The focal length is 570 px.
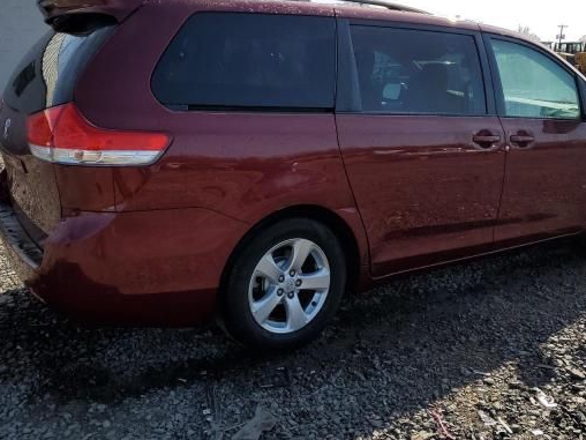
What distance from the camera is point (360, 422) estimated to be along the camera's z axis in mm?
2535

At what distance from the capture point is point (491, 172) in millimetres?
3569

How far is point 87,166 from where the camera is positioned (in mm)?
2367

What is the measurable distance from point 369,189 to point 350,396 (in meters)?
1.06

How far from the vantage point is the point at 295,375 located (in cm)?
288

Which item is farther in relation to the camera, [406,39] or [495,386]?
[406,39]

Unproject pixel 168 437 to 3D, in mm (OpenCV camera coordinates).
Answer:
(-515, 904, 2422)

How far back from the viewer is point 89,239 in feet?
7.93

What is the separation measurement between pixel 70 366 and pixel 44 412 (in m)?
0.35

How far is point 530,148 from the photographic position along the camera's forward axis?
3.75 metres

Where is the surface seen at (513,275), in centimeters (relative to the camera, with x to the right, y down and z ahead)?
(166, 42, 421)

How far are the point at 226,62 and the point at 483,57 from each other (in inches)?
73.1

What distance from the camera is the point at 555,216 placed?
160 inches

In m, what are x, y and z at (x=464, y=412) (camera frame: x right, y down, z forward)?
(0.79, 0.88, 2.61)

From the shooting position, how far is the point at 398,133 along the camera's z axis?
10.3 ft

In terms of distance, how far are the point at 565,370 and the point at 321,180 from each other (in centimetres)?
162

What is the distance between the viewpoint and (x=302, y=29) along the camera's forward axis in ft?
9.57

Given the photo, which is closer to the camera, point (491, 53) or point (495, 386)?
point (495, 386)

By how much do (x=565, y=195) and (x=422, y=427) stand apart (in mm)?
2394

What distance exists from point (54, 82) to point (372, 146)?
5.17 ft

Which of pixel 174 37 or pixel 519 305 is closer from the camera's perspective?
pixel 174 37
